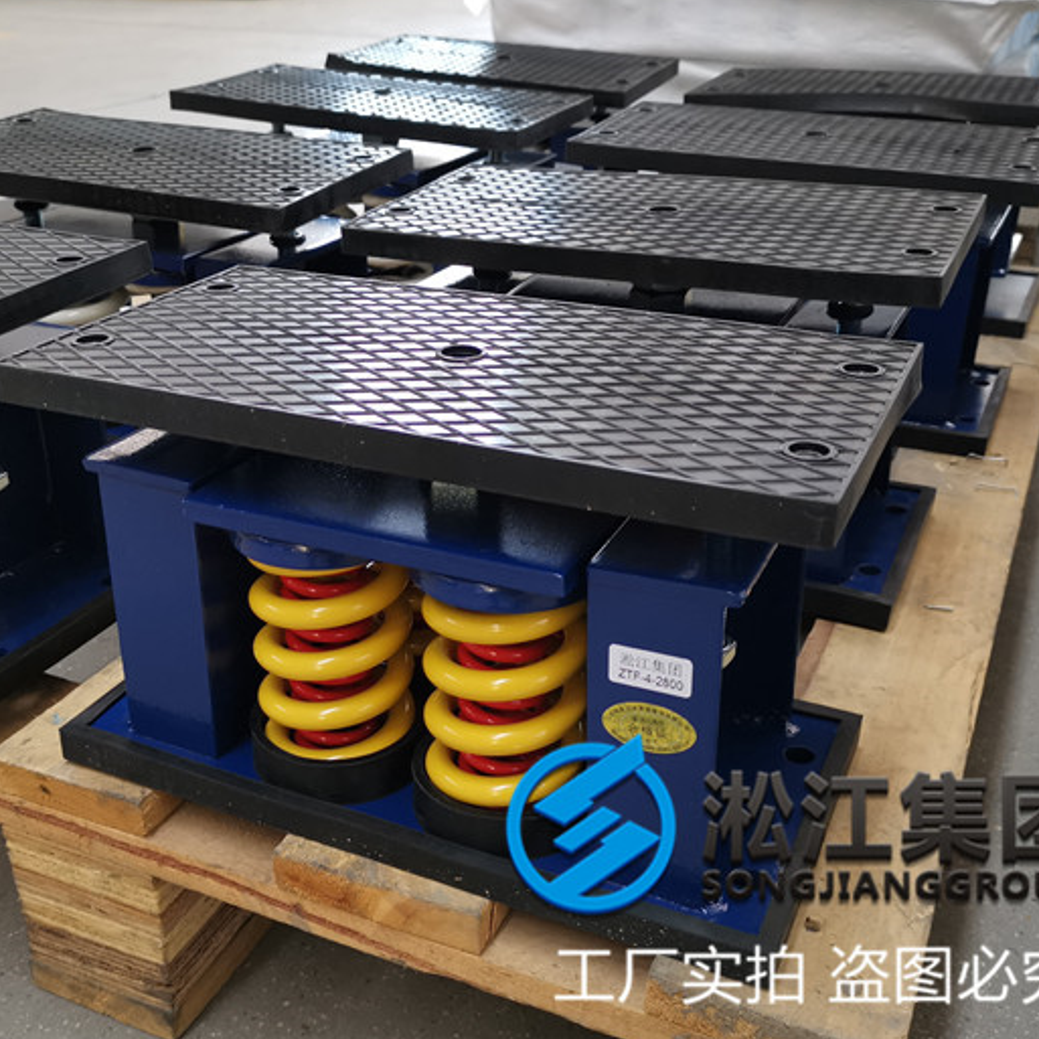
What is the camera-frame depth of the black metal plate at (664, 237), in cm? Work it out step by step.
Edges: (363, 213), (965, 258)
Physical size across the line of sight ≈ 42.4 cm
Size in the image = √((965 - 363)² + (258 - 213)²) = 604 px
Focal length ≈ 1260 px
Depth = focal length · physical size / size in the image = 1260 · 42.4 / 604 = 88.5 cm
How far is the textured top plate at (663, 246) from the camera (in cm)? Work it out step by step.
Edges: (351, 222), (963, 262)
Physical size across the line of sight ≈ 43.1 cm
Size in the image = √((963 - 351)² + (262 - 222)²) = 613 px
Depth = focal length · physical size / size in the image = 1260 · 43.1 / 613 = 88.6 cm
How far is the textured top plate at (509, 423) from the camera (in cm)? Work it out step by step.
Edges: (0, 361), (873, 469)
Physical size across the line of sight ≈ 43.2 cm
Size in the image = √((873 - 0)² + (469 - 361)²) = 880 px
Depth = focal length · physical size / size in the image = 1260 · 43.2 / 880 = 61.9 cm
